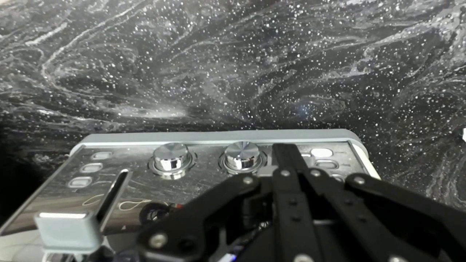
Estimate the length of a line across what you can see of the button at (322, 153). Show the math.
True size: about 1.7 cm
Endpoints: (310, 153), (332, 153)
Size in the image = 332 - 310 = 22 px
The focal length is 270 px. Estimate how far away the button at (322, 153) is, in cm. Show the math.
Depth = focal length * true size / size in the image = 270 * 1.7 / 22 = 20.9 cm
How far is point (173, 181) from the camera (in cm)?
19.8
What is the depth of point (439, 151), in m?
0.260
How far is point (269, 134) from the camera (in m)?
0.239
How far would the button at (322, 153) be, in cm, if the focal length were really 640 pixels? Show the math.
Depth = focal length * true size / size in the image = 640 * 1.7 / 22 = 49.5 cm
